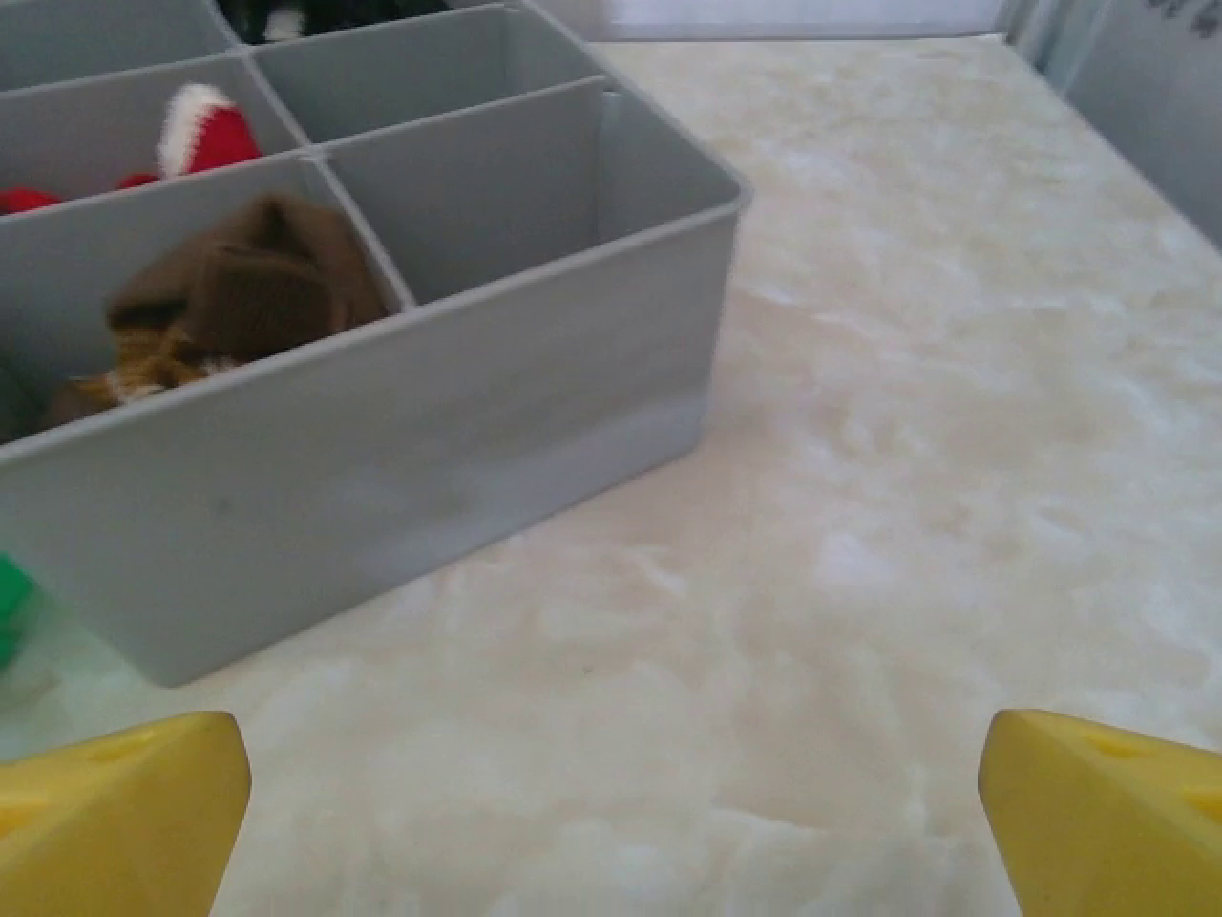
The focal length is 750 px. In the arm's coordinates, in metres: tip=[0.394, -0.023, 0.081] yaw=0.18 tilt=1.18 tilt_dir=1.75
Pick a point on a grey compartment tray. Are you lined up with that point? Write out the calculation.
Grey compartment tray: pixel (440, 459)
Going straight down, the gripper lands at: (612, 888)
Error right in the image ≈ -0.037 m
Error up in the image ≈ 0.073 m
Image right, in the arm's axes = (cos(yaw), sin(yaw)) = (cos(0.18), sin(0.18)) = (0.984, 0.179)
Image up, in the arm's axes = (-sin(yaw), cos(yaw)) = (-0.179, 0.984)
Move = error right × image right + error up × image up = -0.037 × (0.984, 0.179) + 0.073 × (-0.179, 0.984) = (-0.049, 0.065) m
Target = tip + move = (0.394, -0.023) + (-0.049, 0.065) = (0.345, 0.042) m
Distance to move = √((-0.049)² + 0.065²) = 0.081 m
Lined up (within 0.02 m)? 0.081 ≥ 0.02, so no
